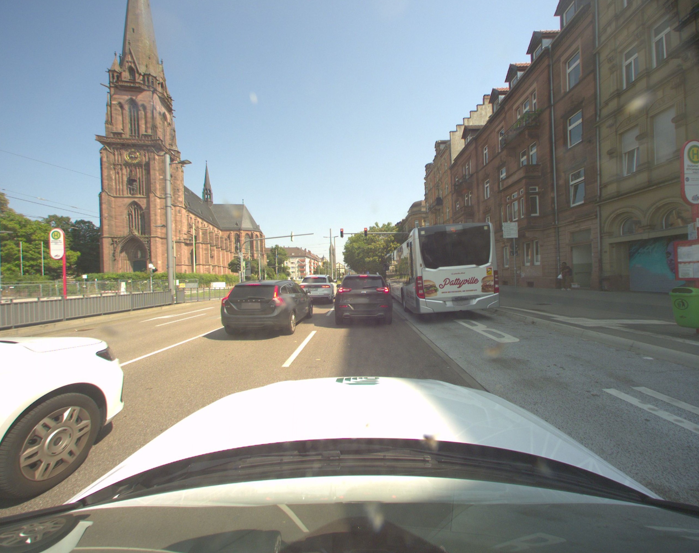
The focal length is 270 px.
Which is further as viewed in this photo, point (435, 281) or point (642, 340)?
point (435, 281)

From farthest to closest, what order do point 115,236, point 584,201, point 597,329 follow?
point 115,236 > point 584,201 > point 597,329

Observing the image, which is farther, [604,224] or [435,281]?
[604,224]

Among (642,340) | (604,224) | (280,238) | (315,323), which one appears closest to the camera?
(642,340)

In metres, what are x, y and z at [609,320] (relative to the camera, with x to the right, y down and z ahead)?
(6.42, 1.08, 6.44)

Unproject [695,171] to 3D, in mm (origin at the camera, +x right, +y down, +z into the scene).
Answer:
(6400, -1906, 4800)

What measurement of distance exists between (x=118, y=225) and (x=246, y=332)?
235 feet

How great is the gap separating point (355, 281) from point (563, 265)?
15.2m

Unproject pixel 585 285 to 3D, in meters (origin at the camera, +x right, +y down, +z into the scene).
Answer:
(14.88, 0.57, 16.48)

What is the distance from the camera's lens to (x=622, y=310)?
27.1ft

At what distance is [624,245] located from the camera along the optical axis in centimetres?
1363

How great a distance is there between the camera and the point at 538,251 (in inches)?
855

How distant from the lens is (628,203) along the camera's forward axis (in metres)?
12.8

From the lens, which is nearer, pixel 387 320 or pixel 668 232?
pixel 387 320

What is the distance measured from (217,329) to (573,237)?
66.4ft

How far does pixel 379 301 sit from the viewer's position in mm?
7939

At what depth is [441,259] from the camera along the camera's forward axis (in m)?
8.04

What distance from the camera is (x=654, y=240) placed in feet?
40.7

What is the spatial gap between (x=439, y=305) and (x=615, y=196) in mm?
12780

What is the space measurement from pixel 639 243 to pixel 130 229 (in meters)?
77.0

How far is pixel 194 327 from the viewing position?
28.6 feet

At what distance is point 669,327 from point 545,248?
14.6 metres

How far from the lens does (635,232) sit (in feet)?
43.1
